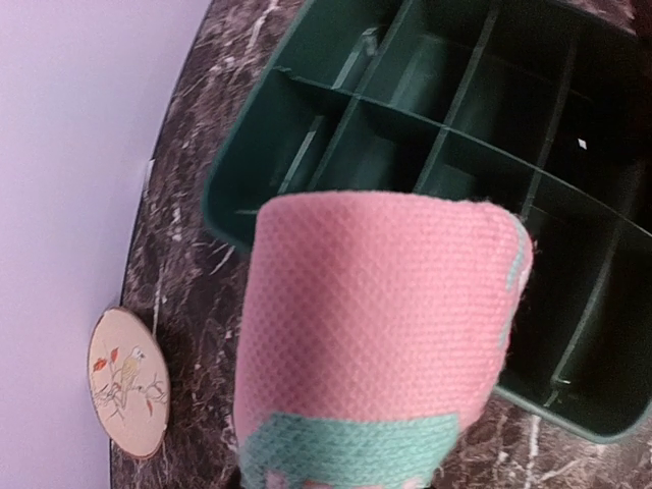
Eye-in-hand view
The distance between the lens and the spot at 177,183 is 41.8 cm.
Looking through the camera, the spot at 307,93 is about 25.1 cm away.
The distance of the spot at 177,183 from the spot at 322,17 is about 27.7 cm.
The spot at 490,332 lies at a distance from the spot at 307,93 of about 24.1 cm.
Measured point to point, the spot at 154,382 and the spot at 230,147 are 30.5 cm apart.
